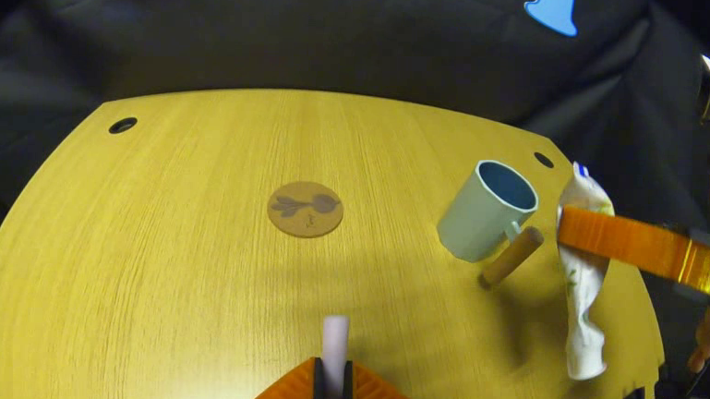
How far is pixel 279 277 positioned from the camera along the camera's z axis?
260mm

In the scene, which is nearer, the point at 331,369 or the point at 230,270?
the point at 331,369

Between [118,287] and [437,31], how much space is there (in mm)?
665

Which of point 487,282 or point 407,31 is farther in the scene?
point 407,31

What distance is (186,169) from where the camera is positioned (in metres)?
0.34

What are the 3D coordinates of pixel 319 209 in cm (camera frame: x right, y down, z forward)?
(-4.1, 1.2, 34.1)

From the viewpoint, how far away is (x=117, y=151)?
1.130ft

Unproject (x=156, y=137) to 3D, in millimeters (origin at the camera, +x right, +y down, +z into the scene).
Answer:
(-310, -128, 387)

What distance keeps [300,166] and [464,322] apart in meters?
0.30

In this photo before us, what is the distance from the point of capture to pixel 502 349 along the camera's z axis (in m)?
0.25

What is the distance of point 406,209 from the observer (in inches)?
15.00

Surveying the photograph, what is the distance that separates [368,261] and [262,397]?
219mm

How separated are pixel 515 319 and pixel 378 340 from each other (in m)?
0.18

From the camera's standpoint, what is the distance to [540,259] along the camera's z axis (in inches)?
14.34

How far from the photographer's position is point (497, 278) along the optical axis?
0.27m

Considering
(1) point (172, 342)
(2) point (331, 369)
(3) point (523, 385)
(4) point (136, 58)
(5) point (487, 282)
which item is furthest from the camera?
(4) point (136, 58)

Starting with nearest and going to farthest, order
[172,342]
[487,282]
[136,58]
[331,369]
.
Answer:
[331,369] → [172,342] → [487,282] → [136,58]

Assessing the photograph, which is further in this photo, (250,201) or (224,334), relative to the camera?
(250,201)

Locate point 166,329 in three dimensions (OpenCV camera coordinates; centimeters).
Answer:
(-16.2, 12.0, 19.2)

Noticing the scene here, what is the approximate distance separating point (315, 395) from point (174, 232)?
0.25 meters

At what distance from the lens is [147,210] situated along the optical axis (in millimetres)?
282

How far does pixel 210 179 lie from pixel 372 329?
10.85 inches

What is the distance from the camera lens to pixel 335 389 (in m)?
0.11
